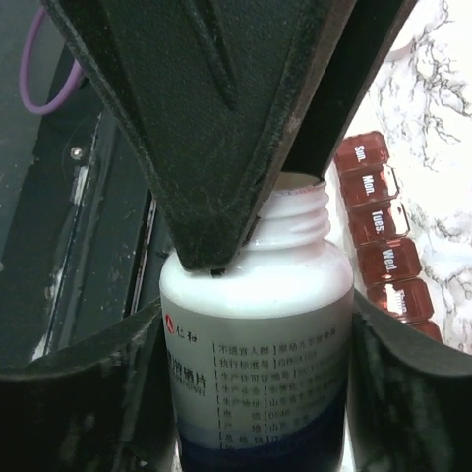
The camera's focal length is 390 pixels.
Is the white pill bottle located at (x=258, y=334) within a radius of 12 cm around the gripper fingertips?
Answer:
yes
